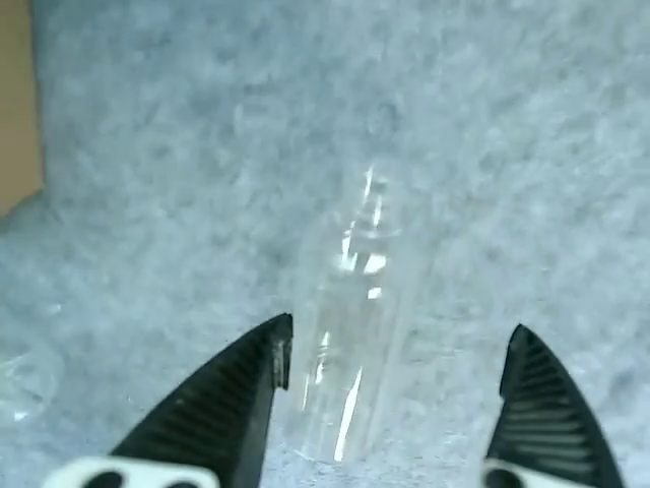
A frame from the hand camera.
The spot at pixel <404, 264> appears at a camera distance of 17.3 centimetres.
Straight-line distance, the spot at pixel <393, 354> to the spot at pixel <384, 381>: 1.7 centimetres.
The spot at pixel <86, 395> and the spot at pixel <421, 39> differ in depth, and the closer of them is the spot at pixel <421, 39>.
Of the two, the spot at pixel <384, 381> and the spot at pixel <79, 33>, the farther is the spot at pixel <384, 381>.
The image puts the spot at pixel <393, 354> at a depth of 19.5 centimetres.
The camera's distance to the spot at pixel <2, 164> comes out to 14.2 centimetres.
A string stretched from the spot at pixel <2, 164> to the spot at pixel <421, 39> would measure 13.4 centimetres.
